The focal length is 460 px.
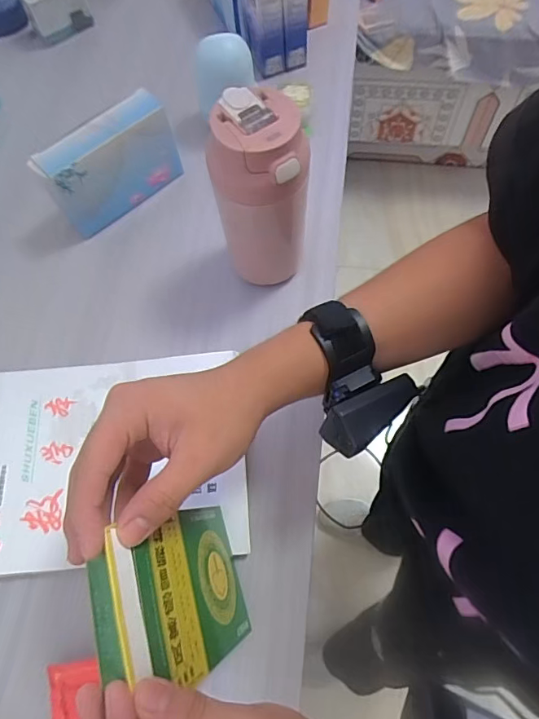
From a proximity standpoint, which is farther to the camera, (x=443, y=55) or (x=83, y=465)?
(x=443, y=55)

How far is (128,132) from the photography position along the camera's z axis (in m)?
0.457

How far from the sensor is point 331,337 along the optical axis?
0.291 metres

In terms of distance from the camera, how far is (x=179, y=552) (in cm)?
28.7

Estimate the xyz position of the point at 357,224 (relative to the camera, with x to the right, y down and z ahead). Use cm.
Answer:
(31.1, -47.4, 162.8)

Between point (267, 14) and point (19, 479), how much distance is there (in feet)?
1.811

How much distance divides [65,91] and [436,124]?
1.105 meters

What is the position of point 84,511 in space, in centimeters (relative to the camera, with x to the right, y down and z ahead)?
(-9.2, 7.5, 22.9)

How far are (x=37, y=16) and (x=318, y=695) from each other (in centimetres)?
132.4

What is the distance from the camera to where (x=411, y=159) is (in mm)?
1686

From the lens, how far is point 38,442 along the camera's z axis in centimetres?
41.7

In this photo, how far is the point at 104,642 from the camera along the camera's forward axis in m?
0.228

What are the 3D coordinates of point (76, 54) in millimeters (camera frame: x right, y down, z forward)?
(-277, -437, 663)

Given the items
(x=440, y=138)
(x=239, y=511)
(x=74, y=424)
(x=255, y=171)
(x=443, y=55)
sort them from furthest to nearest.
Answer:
(x=440, y=138)
(x=443, y=55)
(x=74, y=424)
(x=239, y=511)
(x=255, y=171)

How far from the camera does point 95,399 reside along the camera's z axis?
43.2 centimetres

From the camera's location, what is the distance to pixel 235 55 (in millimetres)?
501

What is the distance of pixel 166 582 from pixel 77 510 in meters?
0.073

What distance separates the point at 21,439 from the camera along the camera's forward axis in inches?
16.40

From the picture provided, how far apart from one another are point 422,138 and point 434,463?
136.8 cm

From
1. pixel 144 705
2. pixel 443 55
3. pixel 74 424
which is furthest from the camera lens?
pixel 443 55

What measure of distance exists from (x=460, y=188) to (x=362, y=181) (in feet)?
1.201

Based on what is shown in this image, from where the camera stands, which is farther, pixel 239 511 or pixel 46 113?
pixel 46 113

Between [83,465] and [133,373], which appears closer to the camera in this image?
[83,465]
